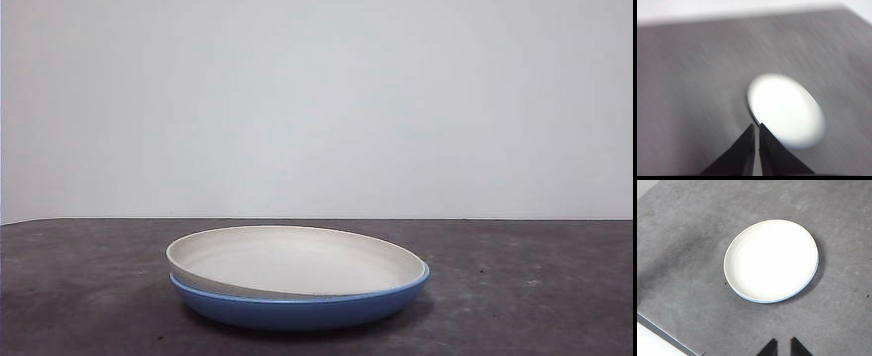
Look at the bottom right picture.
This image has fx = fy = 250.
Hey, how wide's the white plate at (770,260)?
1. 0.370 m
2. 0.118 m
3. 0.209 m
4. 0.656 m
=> 3
